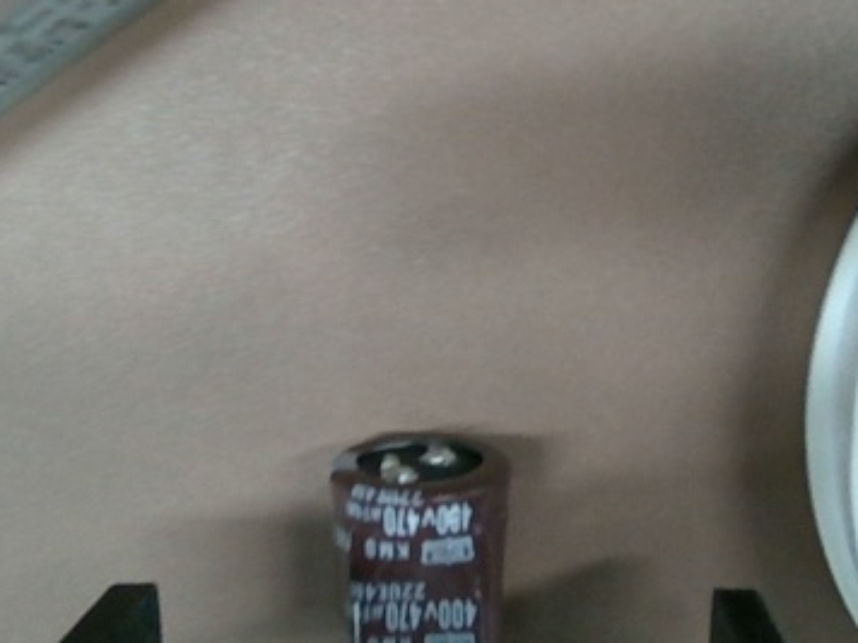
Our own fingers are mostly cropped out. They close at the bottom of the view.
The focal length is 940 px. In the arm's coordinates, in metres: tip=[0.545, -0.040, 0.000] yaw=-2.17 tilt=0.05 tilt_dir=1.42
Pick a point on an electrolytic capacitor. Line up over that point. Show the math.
Electrolytic capacitor: at (418, 639)
Where the gripper would land: (436, 640)
Offset right in the picture ≈ -0.001 m
Offset up in the picture ≈ 0.008 m
Picture right, in the arm's axes = (cos(yaw), sin(yaw)) = (cos(-2.17), sin(-2.17)) = (-0.564, -0.826)
Picture up, in the arm's axes = (-sin(yaw), cos(yaw)) = (0.826, -0.564)
Move = offset right * picture right + offset up * picture up = -0.001 * (-0.564, -0.826) + 0.008 * (0.826, -0.564) = (0.007, -0.004) m
Goal = tip + move = (0.545, -0.040) + (0.007, -0.004) = (0.552, -0.044) m
Length of the move = sqrt(0.007^2 + (-0.004)^2) = 0.008 m
Already lined up (within 0.02 m)? 0.008 < 0.02, so yes
